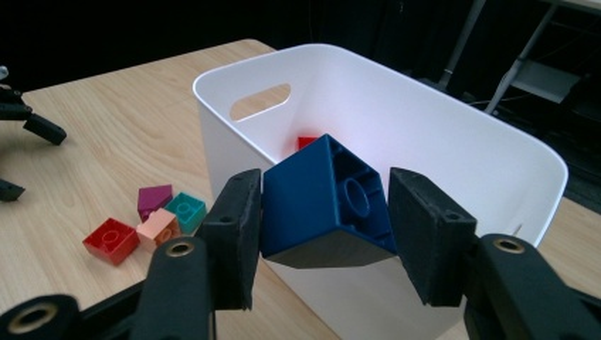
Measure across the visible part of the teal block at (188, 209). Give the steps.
Real size ≈ 2.9 cm
Opposite edges: (177, 219), (200, 200)
Size in the image = √((200 - 177)² + (219 - 200)²) = 30 px
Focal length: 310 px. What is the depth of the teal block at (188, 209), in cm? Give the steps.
Depth = focal length × real size / size in the image = 310 × 2.9 / 30 = 30.0 cm
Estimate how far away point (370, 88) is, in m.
0.328
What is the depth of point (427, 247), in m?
0.075
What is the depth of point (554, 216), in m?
0.394
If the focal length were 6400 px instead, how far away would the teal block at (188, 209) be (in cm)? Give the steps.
Depth = focal length × real size / size in the image = 6400 × 2.9 / 30 = 618.7 cm
